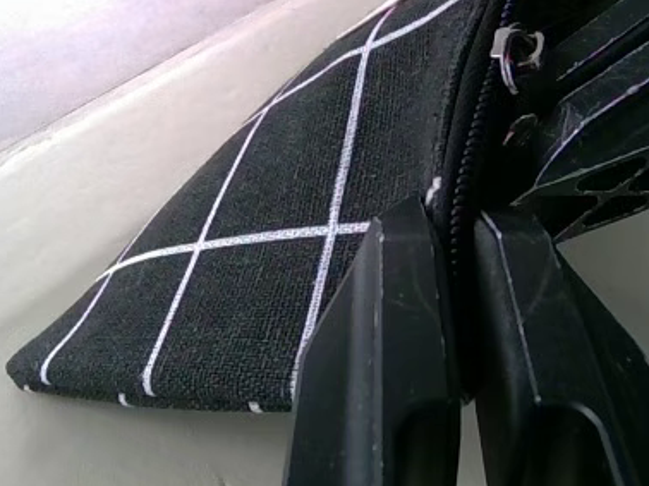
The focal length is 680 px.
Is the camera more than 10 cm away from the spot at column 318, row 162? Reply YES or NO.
YES

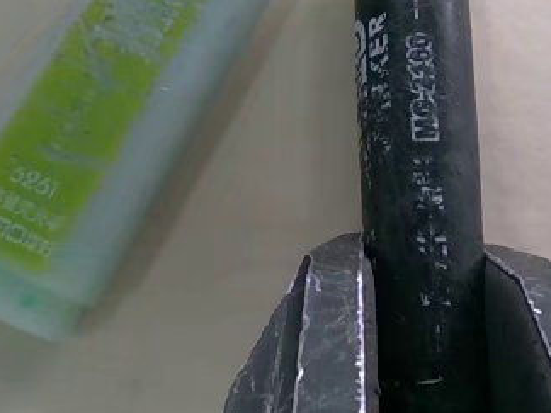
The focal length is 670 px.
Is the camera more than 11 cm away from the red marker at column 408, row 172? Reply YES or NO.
NO

